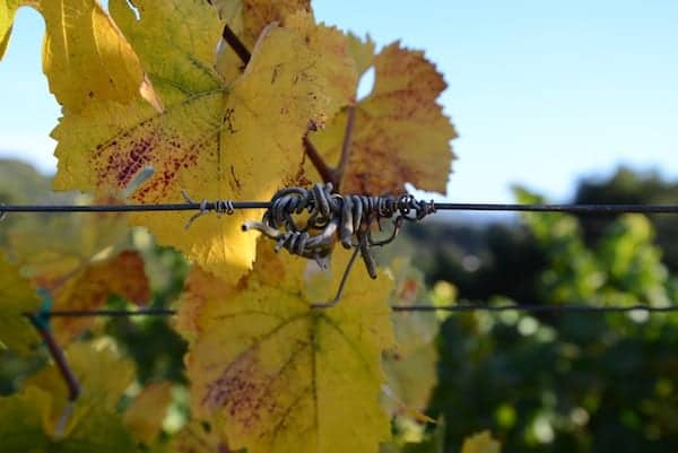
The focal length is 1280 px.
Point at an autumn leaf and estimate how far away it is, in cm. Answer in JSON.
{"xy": [410, 346], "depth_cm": 67.1}
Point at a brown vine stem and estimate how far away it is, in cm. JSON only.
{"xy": [345, 146], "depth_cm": 62.4}
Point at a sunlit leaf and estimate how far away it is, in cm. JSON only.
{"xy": [393, 127], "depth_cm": 64.0}
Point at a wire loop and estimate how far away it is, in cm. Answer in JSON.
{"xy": [333, 224], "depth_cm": 47.4}
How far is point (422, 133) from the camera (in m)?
0.633
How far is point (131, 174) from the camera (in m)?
0.490
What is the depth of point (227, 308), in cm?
54.5
